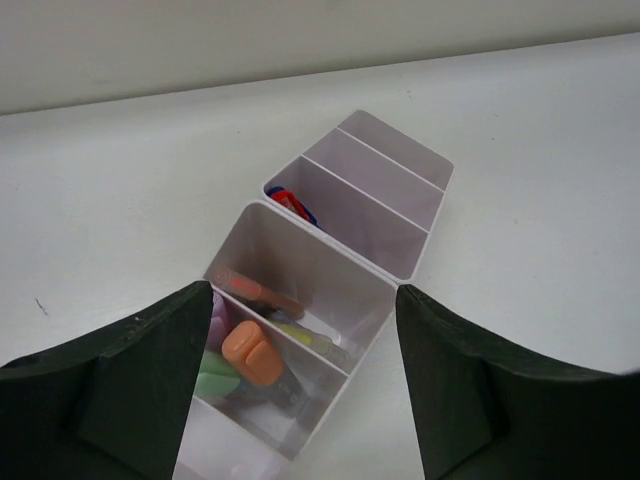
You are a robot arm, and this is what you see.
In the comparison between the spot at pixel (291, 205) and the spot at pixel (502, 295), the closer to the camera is the spot at pixel (291, 205).
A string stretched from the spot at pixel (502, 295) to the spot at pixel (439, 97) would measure 22.3 centimetres.
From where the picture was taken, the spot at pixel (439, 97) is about 42.6 centimetres away.
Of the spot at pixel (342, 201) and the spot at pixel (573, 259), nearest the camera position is the spot at pixel (342, 201).
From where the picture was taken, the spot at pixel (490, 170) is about 39.9 centimetres away.
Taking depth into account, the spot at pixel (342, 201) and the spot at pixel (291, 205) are 4.5 centimetres apart.
